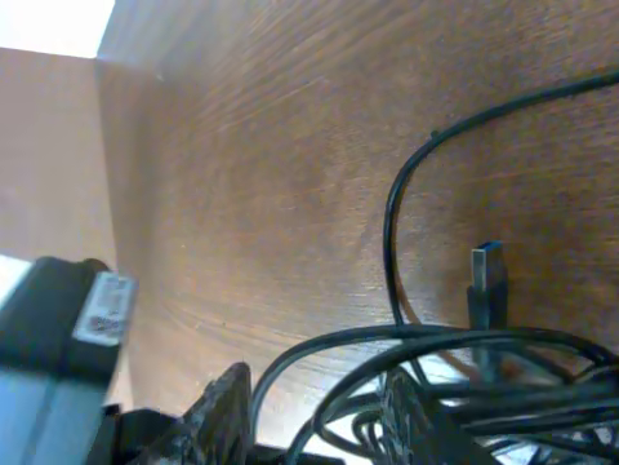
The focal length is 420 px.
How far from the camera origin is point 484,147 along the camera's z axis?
13.7cm

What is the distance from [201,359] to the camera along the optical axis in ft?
1.321

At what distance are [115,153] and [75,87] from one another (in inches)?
5.42

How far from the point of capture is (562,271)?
0.119m

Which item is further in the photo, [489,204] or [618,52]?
[489,204]

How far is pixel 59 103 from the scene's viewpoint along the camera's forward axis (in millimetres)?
648

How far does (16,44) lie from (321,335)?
67.3 cm

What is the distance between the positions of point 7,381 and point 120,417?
0.249 ft

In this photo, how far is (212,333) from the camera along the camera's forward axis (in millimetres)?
371

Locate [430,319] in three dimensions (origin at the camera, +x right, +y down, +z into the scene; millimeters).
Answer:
(47, 34, 163)

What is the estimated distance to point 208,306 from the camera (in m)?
0.374

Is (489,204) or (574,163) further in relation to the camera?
(489,204)

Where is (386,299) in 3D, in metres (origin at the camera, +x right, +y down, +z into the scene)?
(0.034, 0.029, 0.182)

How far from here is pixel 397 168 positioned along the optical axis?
17.0 cm

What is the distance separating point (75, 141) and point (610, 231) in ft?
2.364

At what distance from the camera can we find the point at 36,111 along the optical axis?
0.635m
